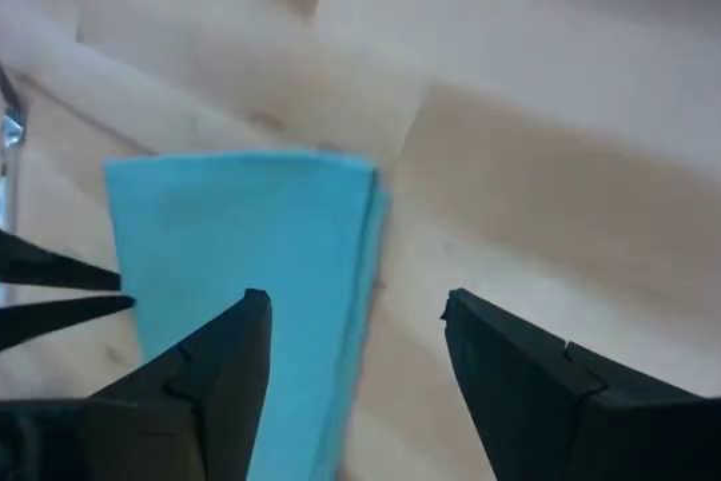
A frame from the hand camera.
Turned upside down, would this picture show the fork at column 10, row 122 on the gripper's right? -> yes
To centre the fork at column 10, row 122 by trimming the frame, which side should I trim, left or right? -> right
